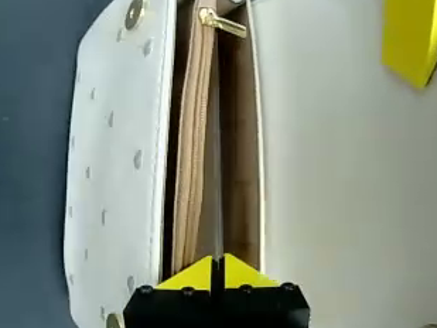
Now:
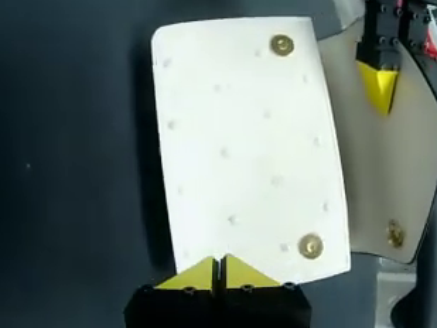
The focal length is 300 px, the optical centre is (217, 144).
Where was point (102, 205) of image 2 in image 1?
[2, 208]
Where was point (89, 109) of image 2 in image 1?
out of view
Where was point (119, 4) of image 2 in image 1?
out of view
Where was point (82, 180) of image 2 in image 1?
out of view
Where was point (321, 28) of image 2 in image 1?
hidden
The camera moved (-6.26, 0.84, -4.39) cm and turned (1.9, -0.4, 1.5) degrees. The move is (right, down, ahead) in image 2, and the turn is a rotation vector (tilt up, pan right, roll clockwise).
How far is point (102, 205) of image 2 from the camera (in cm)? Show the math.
Same point in image 1: (2, 208)
Lens distortion: too large to triangulate
Depth ≈ 21.2 cm
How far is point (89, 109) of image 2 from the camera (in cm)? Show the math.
Same point in image 1: out of view, so can't triangulate
Depth ≈ 21.9 cm
